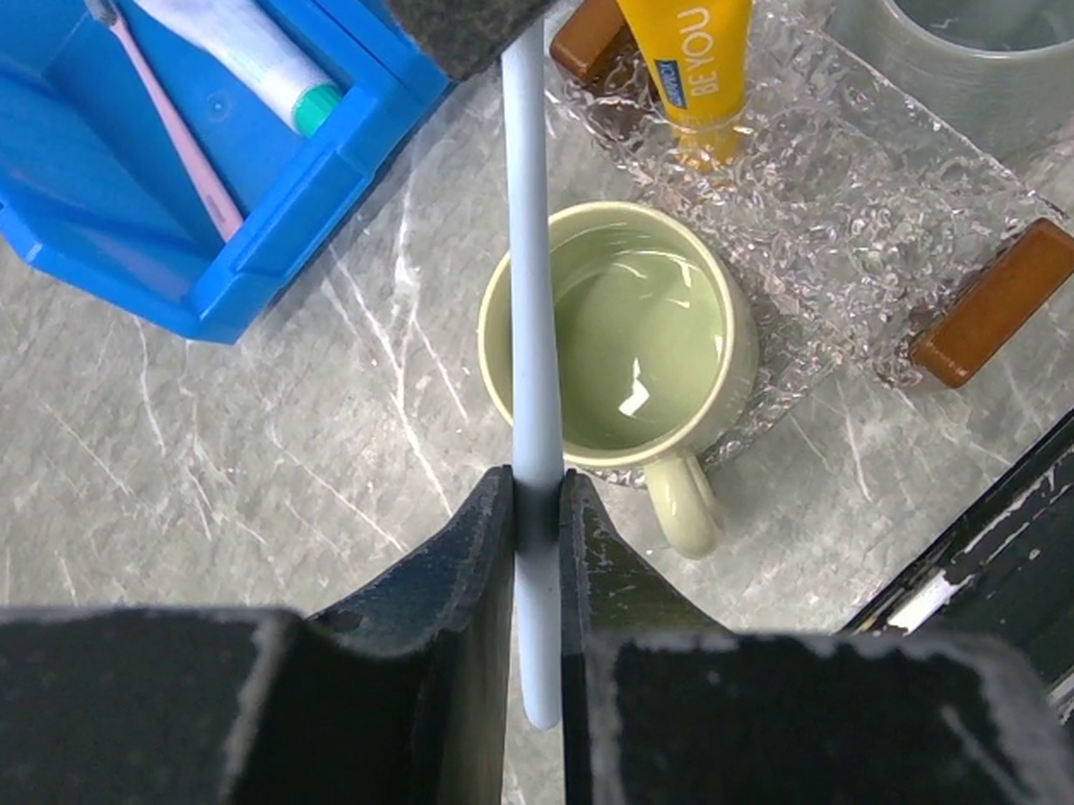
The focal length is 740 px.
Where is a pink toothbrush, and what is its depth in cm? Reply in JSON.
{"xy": [166, 113], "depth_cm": 39.8}
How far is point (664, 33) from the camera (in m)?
0.22
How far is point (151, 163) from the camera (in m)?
0.41
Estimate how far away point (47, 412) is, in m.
0.43
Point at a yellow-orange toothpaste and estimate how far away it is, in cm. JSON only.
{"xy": [690, 55], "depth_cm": 23.2}
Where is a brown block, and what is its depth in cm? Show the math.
Pixel: (999, 299)
Edges: (927, 371), (1066, 232)
Span in pixels = sqrt((1066 - 927)^2 + (371 - 232)^2) = 197 px
True span ≈ 5.9 cm
Distance from the camera = focal length * true span / span in pixels = 740 * 5.9 / 197 = 22.2 cm
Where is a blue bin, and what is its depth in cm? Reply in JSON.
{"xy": [57, 190], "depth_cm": 33.0}
